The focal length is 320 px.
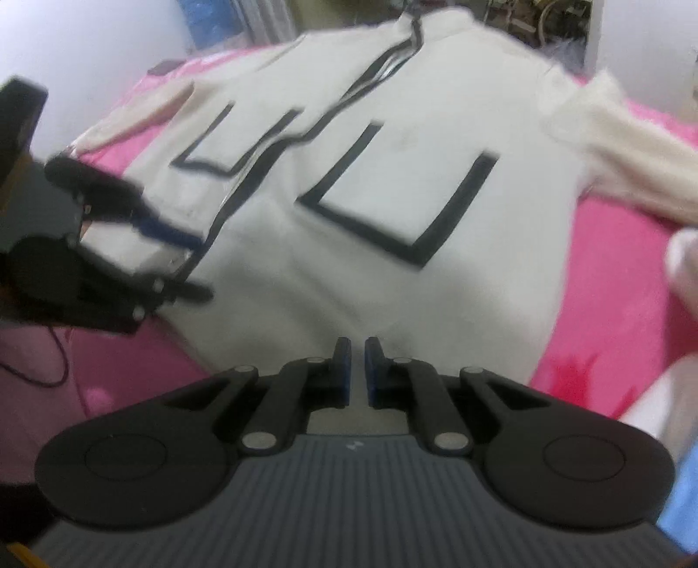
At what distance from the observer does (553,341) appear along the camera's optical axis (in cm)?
16.1

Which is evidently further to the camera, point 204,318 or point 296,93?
point 296,93

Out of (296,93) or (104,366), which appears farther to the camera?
(296,93)

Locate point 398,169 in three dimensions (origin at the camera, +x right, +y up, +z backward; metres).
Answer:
(0.034, 0.084, -0.243)

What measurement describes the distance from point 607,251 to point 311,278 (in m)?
0.207

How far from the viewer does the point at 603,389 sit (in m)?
0.138

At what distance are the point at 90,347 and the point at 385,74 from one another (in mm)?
428

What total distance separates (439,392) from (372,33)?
1.717 ft

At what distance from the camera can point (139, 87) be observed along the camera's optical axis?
25.34 inches

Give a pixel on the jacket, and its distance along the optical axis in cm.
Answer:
[393,174], 24.2 cm

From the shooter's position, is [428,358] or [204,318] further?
[204,318]

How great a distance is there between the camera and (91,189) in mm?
168

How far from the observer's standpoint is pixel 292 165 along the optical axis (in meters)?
0.275

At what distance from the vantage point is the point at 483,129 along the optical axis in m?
0.247

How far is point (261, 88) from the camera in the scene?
377 mm

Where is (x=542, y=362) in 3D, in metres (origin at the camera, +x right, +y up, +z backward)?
(0.104, -0.047, -0.157)

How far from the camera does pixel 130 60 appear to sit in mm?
1054

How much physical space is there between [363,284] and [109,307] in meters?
0.148
